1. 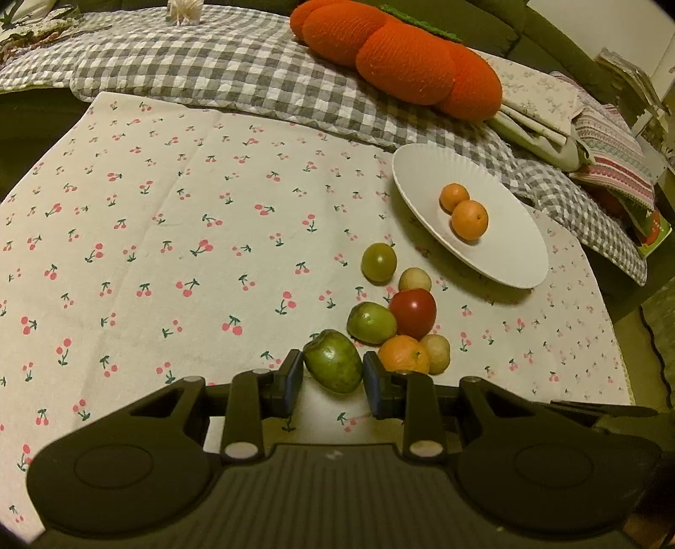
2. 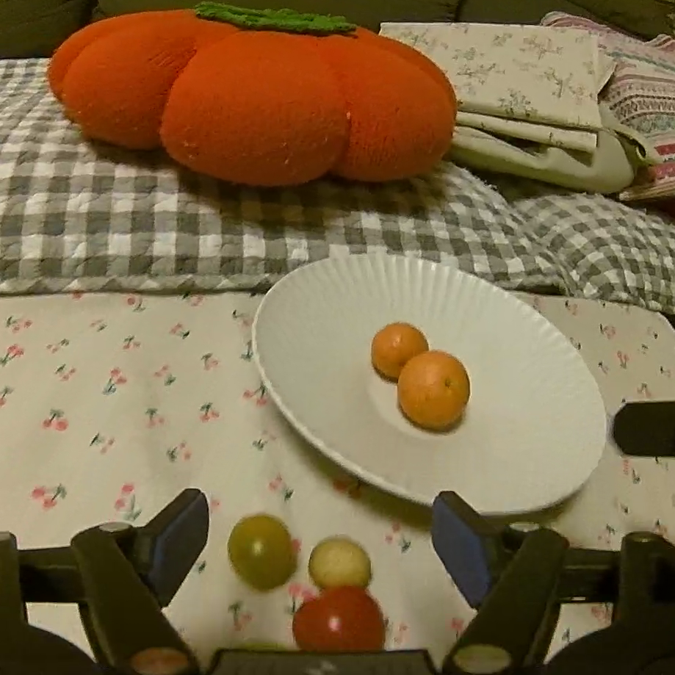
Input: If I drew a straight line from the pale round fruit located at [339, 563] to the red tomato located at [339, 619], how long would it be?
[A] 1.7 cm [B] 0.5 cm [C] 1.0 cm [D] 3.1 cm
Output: D
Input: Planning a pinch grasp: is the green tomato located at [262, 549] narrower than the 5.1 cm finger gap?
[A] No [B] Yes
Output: B
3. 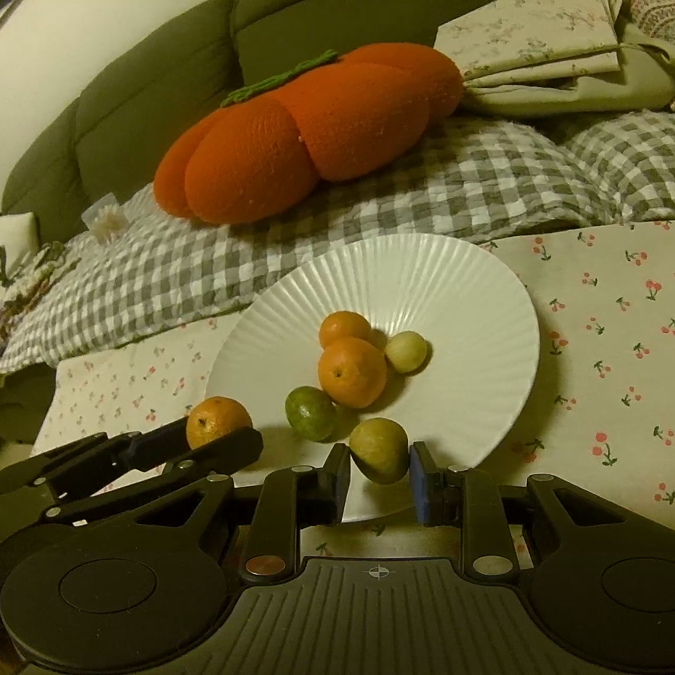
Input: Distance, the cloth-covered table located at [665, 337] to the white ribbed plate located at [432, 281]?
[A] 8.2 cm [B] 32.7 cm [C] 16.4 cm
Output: C
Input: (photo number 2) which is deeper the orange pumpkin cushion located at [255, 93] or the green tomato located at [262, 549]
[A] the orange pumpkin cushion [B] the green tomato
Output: A
